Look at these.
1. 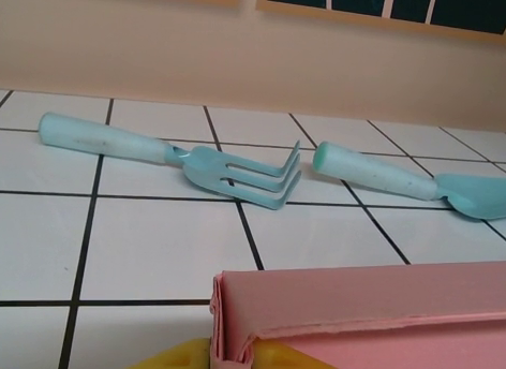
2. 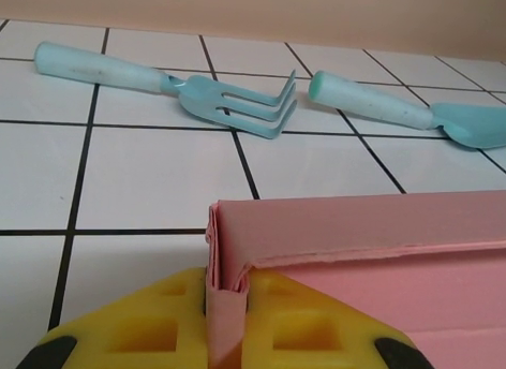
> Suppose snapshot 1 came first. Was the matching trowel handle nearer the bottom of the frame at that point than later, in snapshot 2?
yes
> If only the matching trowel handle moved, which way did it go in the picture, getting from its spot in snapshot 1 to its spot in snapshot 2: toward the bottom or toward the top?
toward the top
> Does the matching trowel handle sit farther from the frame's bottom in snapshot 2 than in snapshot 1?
yes
